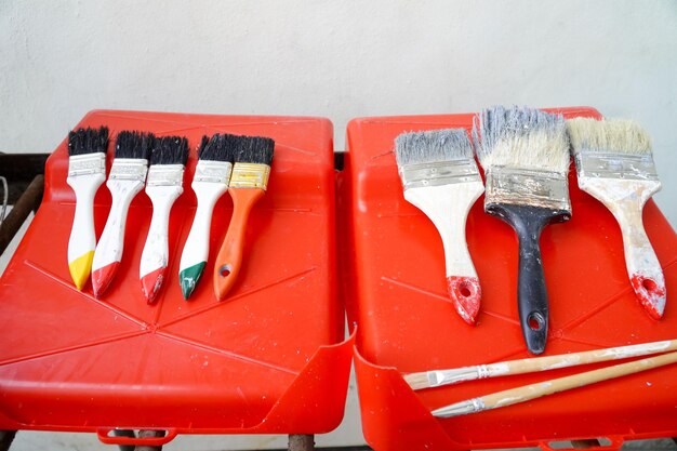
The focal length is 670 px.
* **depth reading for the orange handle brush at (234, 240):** 26.6in
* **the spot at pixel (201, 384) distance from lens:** 23.9in
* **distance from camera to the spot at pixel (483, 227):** 27.4in
